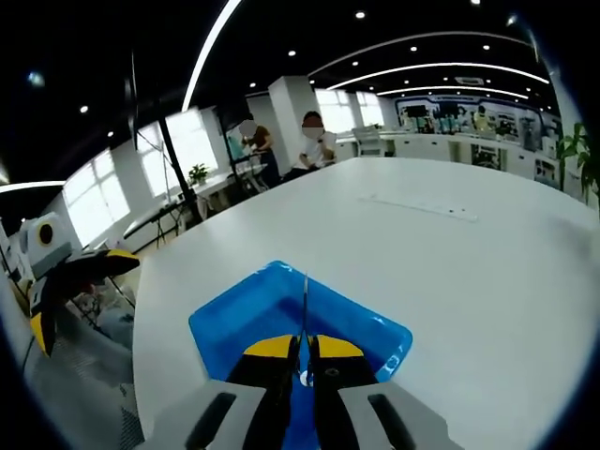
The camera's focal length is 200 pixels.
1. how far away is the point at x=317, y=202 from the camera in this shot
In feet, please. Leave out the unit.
1.7
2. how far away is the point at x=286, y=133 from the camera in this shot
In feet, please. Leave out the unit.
12.6
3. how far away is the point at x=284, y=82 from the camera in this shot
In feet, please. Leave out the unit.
9.8
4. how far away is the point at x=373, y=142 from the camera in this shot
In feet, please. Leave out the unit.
7.8
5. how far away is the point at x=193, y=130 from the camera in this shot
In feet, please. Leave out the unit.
10.7
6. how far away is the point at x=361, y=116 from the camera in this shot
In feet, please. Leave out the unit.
16.6
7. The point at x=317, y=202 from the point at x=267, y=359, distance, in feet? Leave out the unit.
1.6
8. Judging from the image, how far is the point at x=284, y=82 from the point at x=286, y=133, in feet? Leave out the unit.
3.9
